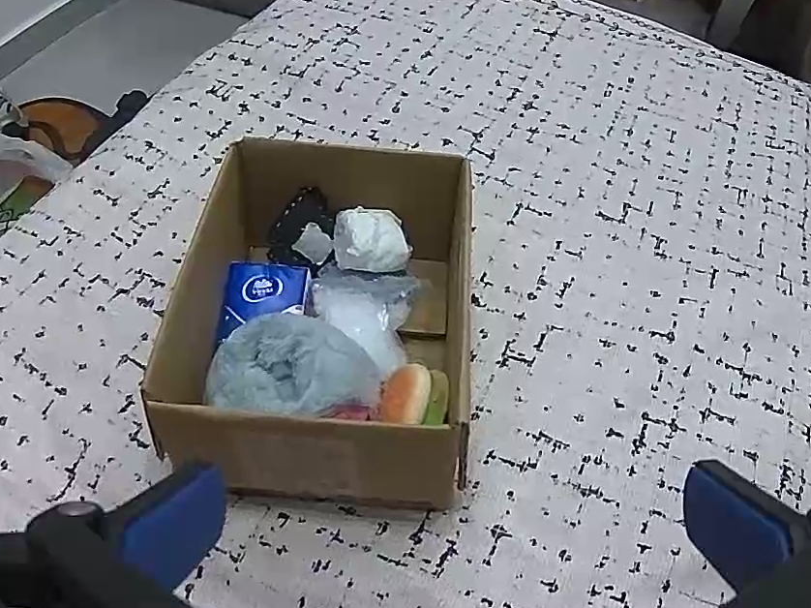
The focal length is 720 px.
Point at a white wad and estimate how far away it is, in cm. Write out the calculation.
Position in the image: (371, 239)
Edges: (333, 237), (406, 242)
Apparent size = √((406 − 333)² + (242 − 237)²) = 73 px
Actual size ≈ 4.7 cm
Distance = focal length × actual size / apparent size = 720 × 4.7 / 73 = 46.4 cm
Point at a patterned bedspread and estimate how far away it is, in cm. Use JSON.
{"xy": [659, 251], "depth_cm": 54.0}
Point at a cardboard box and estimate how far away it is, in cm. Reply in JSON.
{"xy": [311, 459], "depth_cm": 33.3}
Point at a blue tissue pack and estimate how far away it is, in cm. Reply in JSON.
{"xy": [262, 294], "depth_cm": 43.3}
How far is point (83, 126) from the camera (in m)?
1.24
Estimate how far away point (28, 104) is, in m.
1.26
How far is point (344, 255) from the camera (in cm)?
44.8
